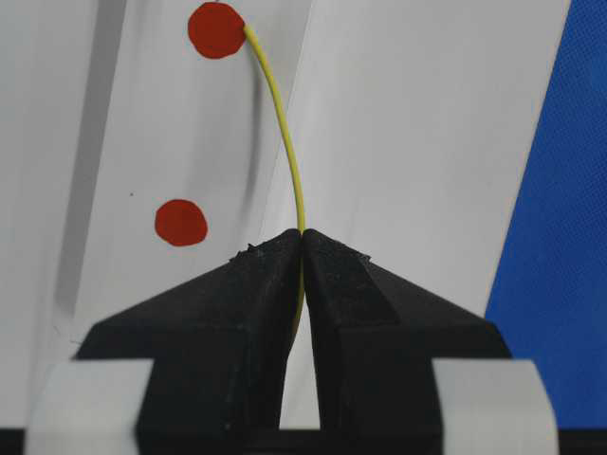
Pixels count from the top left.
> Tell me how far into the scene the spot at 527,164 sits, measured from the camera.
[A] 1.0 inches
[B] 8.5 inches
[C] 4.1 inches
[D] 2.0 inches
[B] 8.5 inches
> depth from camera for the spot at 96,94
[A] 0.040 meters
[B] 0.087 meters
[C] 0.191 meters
[C] 0.191 meters
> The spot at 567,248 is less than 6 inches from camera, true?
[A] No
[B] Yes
[A] No
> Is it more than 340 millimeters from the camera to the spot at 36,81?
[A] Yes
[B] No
[B] No
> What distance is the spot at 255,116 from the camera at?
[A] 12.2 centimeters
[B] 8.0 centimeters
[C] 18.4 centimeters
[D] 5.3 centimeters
[C] 18.4 centimeters
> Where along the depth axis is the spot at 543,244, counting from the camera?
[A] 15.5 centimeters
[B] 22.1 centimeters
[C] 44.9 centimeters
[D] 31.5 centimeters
[B] 22.1 centimeters
